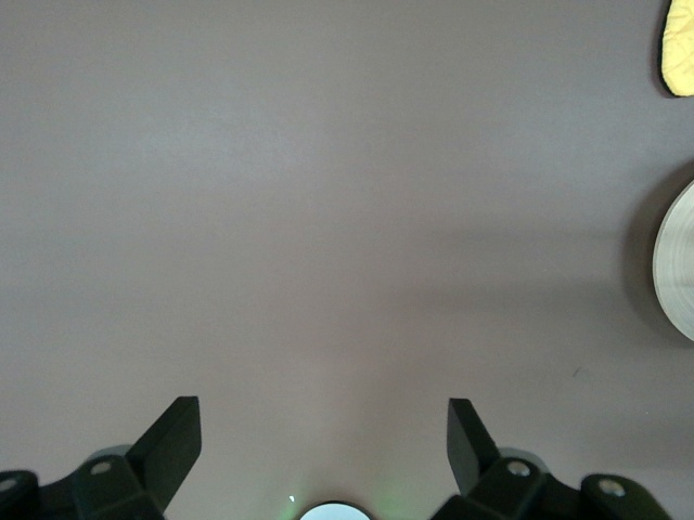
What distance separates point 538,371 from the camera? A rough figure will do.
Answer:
about 66 centimetres
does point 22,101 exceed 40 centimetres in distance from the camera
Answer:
yes
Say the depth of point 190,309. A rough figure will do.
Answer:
about 66 centimetres
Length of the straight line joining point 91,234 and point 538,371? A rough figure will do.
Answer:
about 73 centimetres
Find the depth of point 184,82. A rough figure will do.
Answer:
about 59 centimetres
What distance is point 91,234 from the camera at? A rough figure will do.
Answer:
about 64 centimetres
